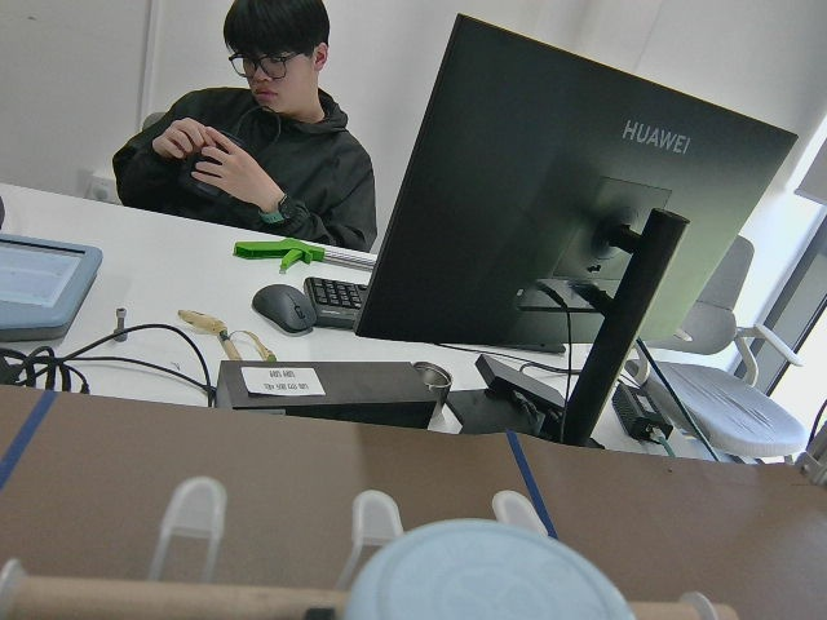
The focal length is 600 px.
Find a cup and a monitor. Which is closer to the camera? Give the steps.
Cup: at (437, 380), depth ≈ 77.3 cm
Monitor: at (547, 149), depth ≈ 57.0 cm
Depths: 57.0 < 77.3
Closer: monitor
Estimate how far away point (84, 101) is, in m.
2.059
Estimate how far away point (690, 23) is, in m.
1.665
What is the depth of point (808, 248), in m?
2.131
